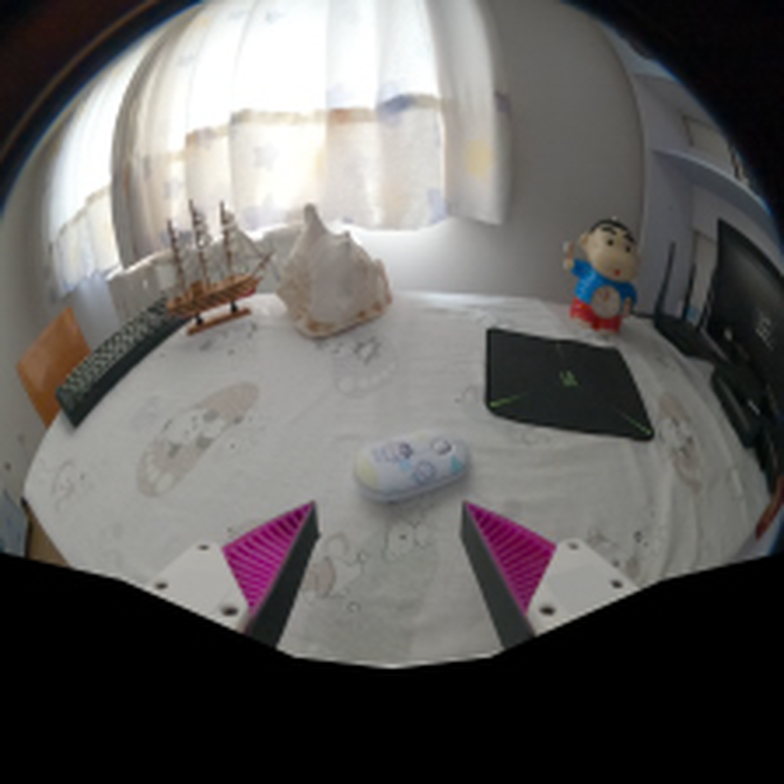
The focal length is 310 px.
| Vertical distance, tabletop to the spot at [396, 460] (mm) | 25 |
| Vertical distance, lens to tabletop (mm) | 233 |
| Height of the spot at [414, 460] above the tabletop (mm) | 24 |
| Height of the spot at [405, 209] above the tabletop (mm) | 153 |
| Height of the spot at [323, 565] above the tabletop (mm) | 0 |
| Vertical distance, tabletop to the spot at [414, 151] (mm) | 288 |
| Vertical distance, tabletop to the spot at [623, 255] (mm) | 170 |
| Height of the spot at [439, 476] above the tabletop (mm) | 15 |
